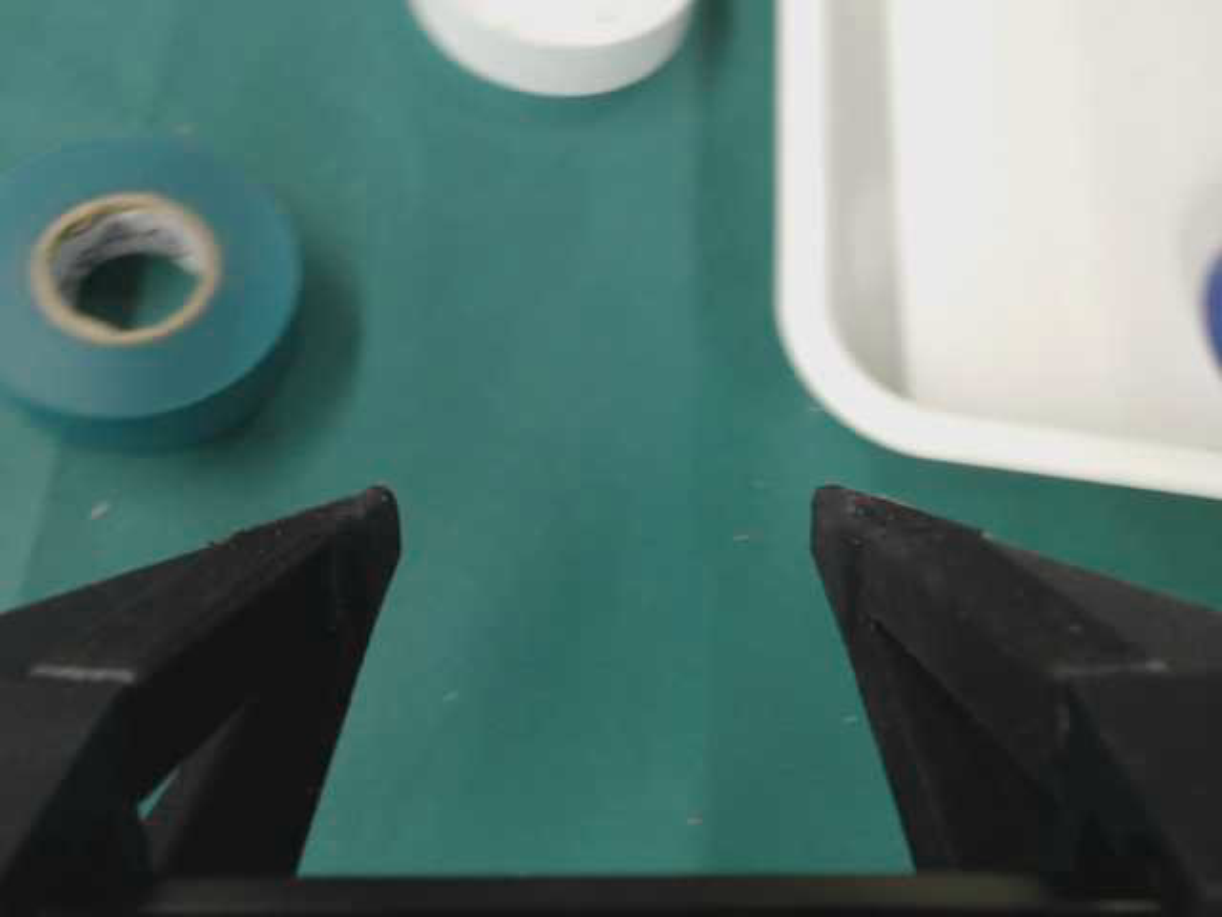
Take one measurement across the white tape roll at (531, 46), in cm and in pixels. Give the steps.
Actual size ≈ 6.2 cm
Edges: (440, 47), (676, 47)
Apparent size = 676 - 440 = 236 px
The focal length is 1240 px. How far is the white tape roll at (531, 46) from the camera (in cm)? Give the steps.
Depth = focal length · actual size / apparent size = 1240 · 6.2 / 236 = 32.6 cm
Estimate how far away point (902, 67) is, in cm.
34.1
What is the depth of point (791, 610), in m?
0.274
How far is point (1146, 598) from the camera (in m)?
0.104
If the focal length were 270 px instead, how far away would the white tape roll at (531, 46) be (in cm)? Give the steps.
Depth = focal length · actual size / apparent size = 270 · 6.2 / 236 = 7.1 cm
